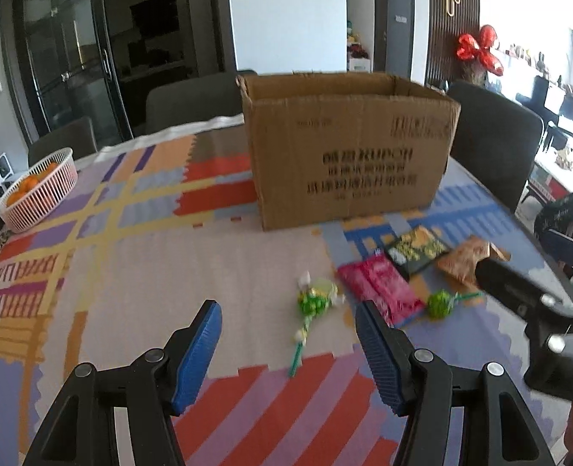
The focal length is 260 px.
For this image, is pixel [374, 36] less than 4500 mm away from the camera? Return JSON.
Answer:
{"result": true}
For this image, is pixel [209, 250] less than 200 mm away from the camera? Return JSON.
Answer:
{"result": false}
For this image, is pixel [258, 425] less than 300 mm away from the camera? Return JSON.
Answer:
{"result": true}
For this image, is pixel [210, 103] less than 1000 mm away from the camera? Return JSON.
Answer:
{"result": true}
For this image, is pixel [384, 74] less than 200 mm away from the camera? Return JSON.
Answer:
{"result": false}
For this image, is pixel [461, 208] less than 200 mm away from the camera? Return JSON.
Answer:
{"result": false}
